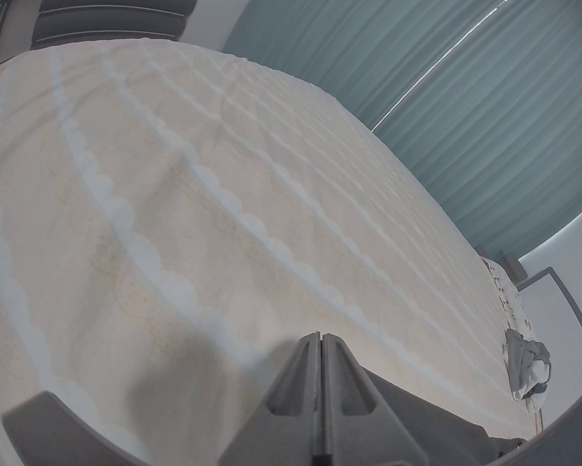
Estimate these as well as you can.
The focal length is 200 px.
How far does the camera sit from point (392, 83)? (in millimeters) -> 1061 mm
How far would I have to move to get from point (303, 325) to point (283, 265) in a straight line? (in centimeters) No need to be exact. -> 5 cm
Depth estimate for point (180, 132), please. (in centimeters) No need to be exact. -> 17 cm
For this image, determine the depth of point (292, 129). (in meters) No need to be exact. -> 0.32 m
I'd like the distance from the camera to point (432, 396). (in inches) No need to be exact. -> 5 in
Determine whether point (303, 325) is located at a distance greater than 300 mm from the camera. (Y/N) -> N
